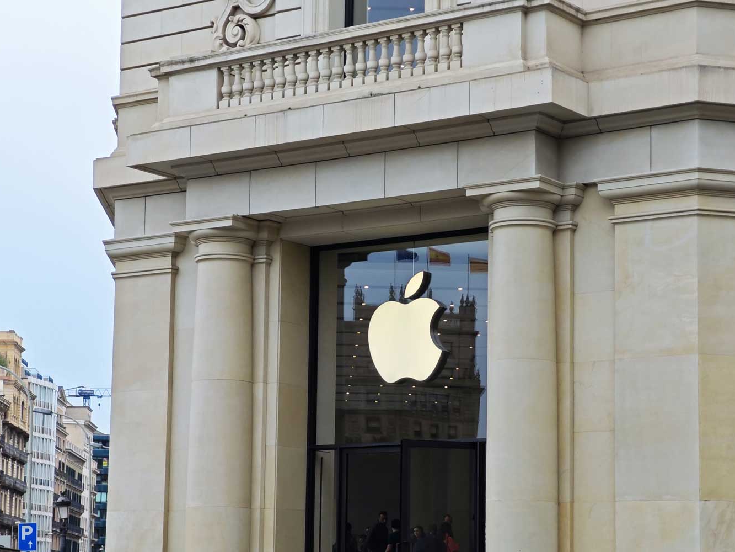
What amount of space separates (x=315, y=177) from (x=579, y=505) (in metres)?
5.95

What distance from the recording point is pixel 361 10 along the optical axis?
22.3 meters

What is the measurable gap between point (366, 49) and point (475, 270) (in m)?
3.54

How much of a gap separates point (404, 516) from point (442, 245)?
400 cm

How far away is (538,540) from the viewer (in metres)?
18.2

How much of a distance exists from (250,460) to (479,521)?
3480mm

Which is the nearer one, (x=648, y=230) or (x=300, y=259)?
(x=648, y=230)

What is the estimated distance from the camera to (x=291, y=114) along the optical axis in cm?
2039

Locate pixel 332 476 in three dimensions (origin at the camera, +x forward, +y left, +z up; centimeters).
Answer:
(2175, 52, -300)

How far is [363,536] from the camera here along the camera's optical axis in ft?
69.5

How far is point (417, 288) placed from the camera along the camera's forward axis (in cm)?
2122

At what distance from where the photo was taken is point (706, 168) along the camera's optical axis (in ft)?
59.6

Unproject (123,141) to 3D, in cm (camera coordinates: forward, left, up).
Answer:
(2384, 401, 222)

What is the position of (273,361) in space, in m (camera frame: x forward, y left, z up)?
(21.42, 1.38, -1.27)

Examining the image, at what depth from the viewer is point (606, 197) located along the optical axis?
19.0 meters

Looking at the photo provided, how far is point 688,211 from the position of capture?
59.7 feet

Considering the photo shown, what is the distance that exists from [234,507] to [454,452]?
323 centimetres

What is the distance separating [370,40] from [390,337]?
433cm

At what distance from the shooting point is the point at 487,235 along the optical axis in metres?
20.8

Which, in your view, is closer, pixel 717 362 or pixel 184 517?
pixel 717 362

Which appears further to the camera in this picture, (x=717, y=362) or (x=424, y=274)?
(x=424, y=274)
